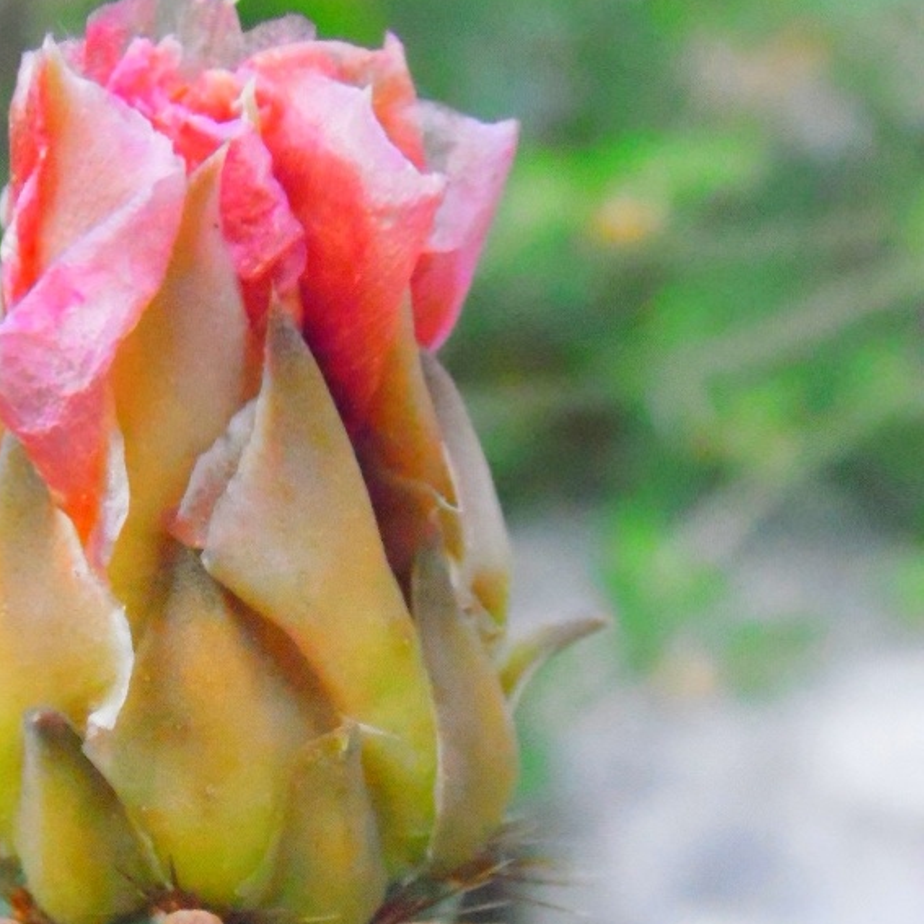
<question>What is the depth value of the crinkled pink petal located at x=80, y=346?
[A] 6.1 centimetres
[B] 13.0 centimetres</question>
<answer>[B] 13.0 centimetres</answer>
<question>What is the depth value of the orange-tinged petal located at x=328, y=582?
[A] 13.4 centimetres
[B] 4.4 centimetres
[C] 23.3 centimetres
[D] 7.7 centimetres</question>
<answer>[A] 13.4 centimetres</answer>
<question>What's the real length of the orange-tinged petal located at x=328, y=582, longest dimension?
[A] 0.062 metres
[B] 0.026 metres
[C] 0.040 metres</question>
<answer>[B] 0.026 metres</answer>
